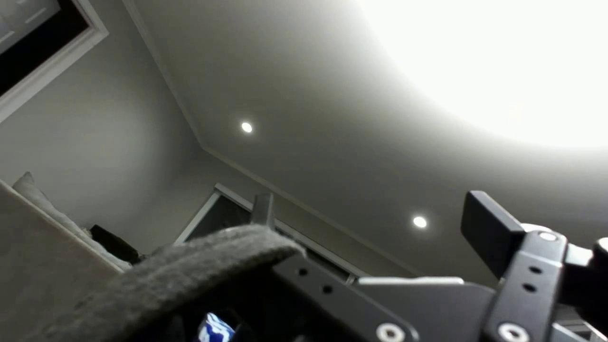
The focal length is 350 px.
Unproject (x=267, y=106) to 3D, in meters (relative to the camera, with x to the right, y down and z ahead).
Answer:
(-0.380, -0.640, 3.428)

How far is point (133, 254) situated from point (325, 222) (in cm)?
242.7

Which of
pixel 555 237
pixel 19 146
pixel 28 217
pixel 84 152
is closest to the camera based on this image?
pixel 555 237

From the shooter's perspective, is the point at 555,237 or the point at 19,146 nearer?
the point at 555,237

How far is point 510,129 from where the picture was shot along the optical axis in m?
2.09

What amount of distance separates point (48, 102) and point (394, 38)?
2.79 metres

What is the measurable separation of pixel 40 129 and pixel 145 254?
2157 mm

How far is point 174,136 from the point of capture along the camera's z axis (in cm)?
456.8

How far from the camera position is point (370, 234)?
14.637 feet

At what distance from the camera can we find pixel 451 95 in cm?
214.4

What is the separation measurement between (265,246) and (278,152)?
396.9 cm

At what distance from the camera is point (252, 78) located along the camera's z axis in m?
3.19

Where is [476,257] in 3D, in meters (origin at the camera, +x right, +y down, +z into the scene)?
(1.720, 0.867, 3.532)

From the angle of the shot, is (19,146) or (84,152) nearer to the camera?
(19,146)

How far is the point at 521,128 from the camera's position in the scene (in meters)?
2.04

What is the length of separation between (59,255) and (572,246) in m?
1.82

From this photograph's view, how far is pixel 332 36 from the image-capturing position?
7.577 feet

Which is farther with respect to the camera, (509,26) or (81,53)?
(81,53)

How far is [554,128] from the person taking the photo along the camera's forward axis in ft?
6.28

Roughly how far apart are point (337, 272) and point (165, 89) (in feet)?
10.33

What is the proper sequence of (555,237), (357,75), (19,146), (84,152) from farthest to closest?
(84,152) > (19,146) > (357,75) > (555,237)

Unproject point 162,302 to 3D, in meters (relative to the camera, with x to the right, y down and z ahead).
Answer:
(-0.035, 0.032, 0.086)

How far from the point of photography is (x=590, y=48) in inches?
59.82
